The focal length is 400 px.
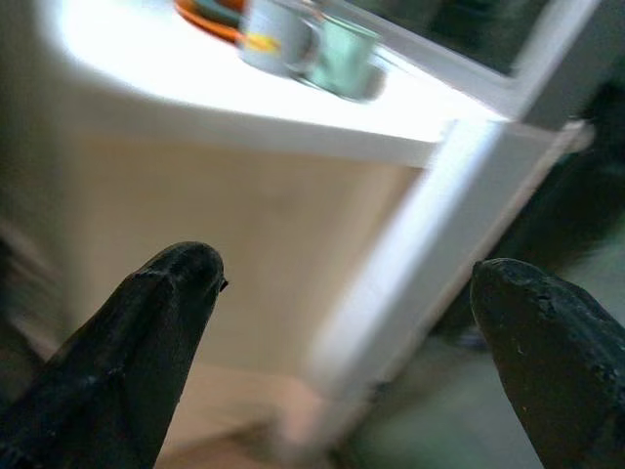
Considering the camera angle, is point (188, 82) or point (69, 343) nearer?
point (69, 343)

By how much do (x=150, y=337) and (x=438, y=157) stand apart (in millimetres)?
448

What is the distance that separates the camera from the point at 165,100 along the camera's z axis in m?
0.31

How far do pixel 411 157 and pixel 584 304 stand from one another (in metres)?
0.43

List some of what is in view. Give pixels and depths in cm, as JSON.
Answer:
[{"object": "worktop", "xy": [245, 108], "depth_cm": 35.3}]

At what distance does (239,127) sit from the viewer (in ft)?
1.15

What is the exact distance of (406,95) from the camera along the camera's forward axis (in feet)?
1.65

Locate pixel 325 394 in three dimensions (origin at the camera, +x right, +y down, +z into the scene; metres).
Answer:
(0.023, 0.297, 0.714)

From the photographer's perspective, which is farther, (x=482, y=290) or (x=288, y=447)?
(x=288, y=447)

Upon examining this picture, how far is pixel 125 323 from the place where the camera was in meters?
0.06

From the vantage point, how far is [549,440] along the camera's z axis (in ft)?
0.24

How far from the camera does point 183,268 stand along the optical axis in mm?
82

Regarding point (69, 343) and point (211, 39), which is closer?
point (69, 343)

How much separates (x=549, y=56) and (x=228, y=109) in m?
0.32

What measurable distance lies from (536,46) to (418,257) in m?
0.27

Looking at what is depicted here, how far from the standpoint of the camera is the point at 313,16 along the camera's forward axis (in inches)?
17.85

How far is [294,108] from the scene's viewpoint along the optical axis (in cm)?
39.6

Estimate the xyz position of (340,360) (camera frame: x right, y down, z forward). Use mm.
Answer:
(45, 215, 653)
